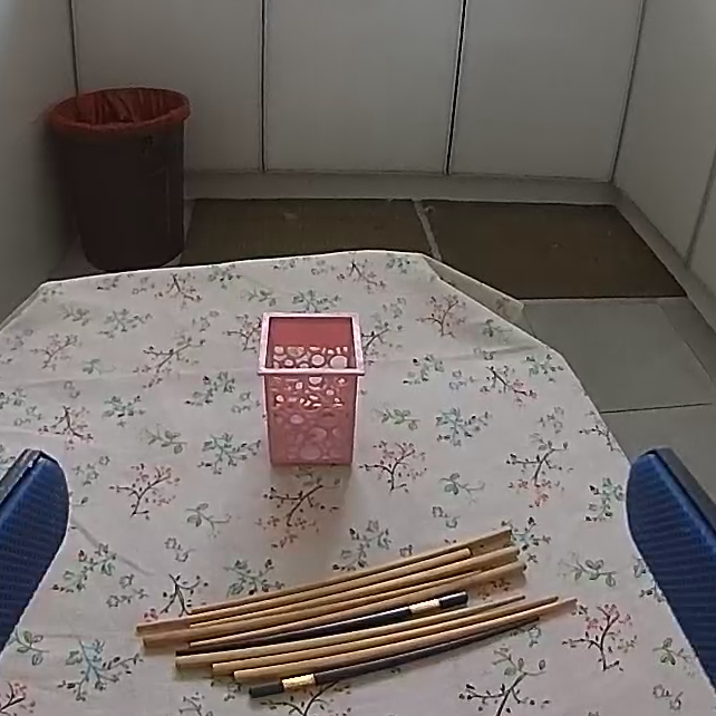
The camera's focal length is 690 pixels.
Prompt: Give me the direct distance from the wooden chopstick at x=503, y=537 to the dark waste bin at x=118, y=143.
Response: approximately 91.0 cm

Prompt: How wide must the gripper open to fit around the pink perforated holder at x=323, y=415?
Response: approximately 7.0 cm

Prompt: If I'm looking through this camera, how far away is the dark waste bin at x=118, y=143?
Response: approximately 111.1 cm

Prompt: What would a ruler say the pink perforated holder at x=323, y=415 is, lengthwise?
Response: approximately 12.0 cm

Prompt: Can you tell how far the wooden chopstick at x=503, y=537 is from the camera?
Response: approximately 48.0 cm

